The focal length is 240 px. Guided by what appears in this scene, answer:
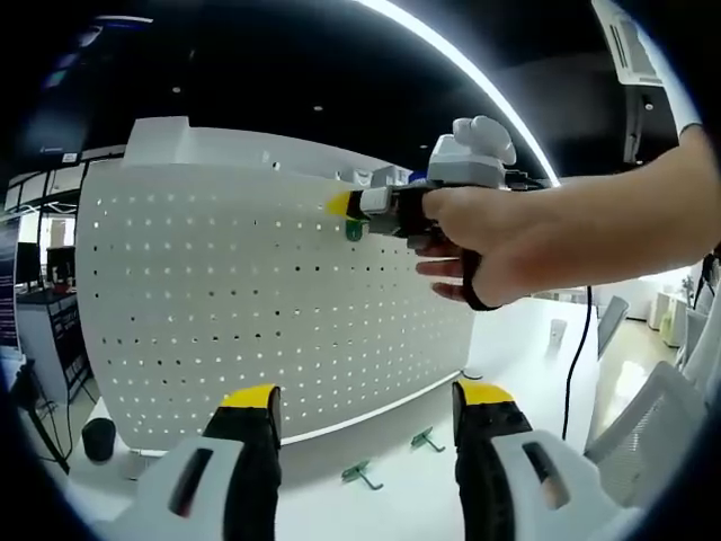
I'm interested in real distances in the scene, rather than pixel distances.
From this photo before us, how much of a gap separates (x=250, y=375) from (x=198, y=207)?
0.203 m

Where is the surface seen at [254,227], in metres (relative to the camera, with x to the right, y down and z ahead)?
(-0.122, -0.053, 0.241)

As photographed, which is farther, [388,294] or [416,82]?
[416,82]

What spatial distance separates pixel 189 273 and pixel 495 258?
0.895 ft

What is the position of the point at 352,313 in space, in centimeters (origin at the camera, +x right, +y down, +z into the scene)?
(-1.7, 5.3, 32.7)

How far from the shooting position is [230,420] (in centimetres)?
6.9

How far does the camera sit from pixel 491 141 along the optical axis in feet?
0.489

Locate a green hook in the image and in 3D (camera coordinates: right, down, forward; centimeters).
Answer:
(355, 230), at (-1.2, -6.0, 31.6)

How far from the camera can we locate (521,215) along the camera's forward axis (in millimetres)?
107

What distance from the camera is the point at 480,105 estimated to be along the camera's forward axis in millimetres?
2014

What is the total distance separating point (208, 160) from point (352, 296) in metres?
2.752

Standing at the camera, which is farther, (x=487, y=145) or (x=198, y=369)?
(x=198, y=369)

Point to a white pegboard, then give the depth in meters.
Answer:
(270, 306), 0.260 meters

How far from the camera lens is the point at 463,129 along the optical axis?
158 mm

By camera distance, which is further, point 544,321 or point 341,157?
point 341,157

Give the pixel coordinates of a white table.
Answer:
[428,496]

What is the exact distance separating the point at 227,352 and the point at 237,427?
0.661ft

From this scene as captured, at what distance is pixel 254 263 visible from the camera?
0.246 meters

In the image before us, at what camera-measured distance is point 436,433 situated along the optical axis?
0.311 meters

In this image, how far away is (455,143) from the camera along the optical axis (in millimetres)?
171
